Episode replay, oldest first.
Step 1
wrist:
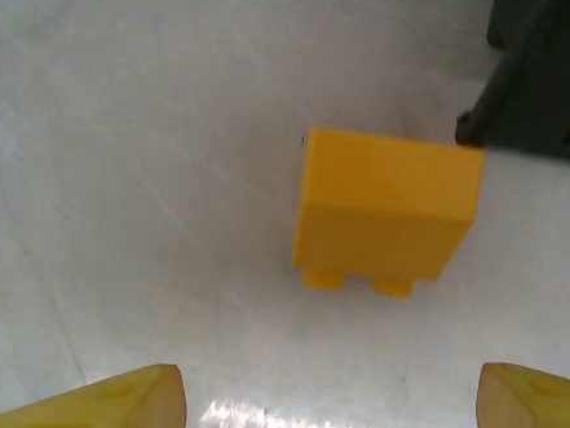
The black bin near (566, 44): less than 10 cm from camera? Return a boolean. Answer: True
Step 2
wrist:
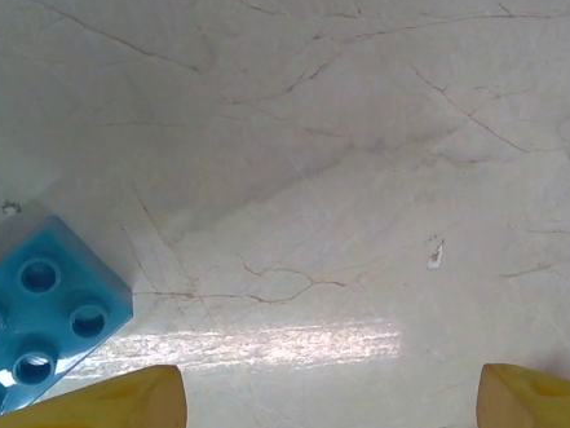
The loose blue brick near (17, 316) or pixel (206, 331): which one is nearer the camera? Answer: loose blue brick near (17, 316)
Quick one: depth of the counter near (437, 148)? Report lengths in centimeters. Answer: 17.6
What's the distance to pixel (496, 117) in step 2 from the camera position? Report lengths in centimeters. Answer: 18.2
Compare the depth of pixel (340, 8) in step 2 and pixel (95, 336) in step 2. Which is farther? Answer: pixel (340, 8) in step 2
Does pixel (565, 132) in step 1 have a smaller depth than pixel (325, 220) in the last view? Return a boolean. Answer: True
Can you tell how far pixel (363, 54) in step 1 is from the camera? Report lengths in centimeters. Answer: 11.5
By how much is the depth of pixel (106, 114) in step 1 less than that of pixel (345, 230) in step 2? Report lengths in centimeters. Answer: 5.4
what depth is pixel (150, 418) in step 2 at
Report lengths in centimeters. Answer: 7.9
